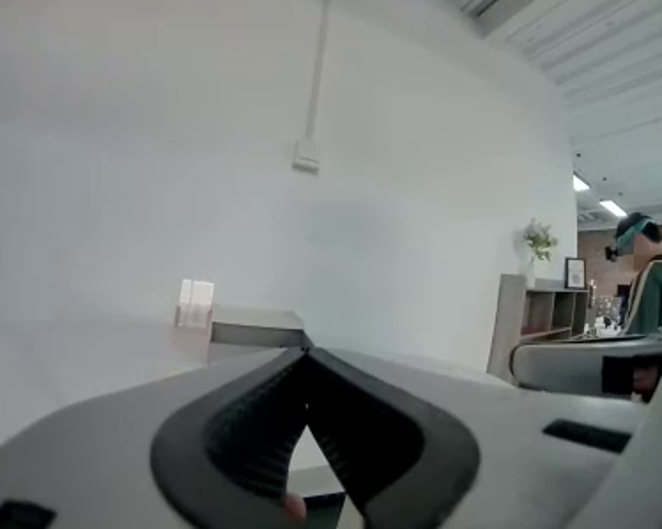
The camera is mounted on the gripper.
**how far the point at x=207, y=312 from the point at x=123, y=239
Report lengths in millimeters. Roughly is fine.**
322 mm

**what's the gap in depth from the point at x=123, y=239 to the point at x=477, y=66
Report lengths in millimeters. Roughly is fine.**
500 mm

**Find the distance between the point at x=333, y=61 and the point at x=477, y=66. Report lengths in millimeters. Roughly is fine.**
903 mm

**Need depth of the point at x=207, y=206 from the camera. Report lengths in millimeters. Roughly is fine.**
710 mm

**Give me the depth of the point at x=207, y=312. Report lengths in millimeters. Roughly is fine.**
718 mm

**Is the point at x=376, y=257 or is the point at x=114, y=191 the farther one from the camera?**
the point at x=376, y=257

**Quick one: depth of the point at x=333, y=61? Report lengths in millimeters. Roughly is fine.**
822 mm

**What is the direct line distance between the point at x=376, y=257 and the point at x=114, y=191? Report lengths in millimeters. Roughly is fine.**
854 mm

